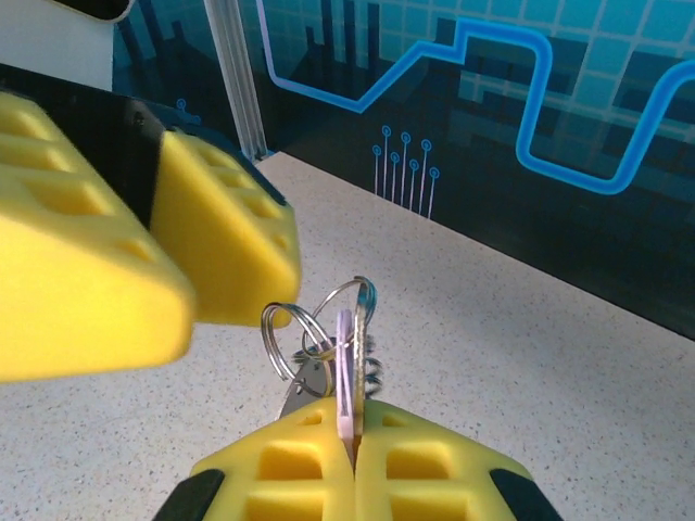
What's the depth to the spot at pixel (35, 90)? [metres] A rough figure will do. That's 0.11 metres.
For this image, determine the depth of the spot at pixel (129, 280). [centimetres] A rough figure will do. About 7 centimetres from the camera.
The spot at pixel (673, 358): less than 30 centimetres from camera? No.
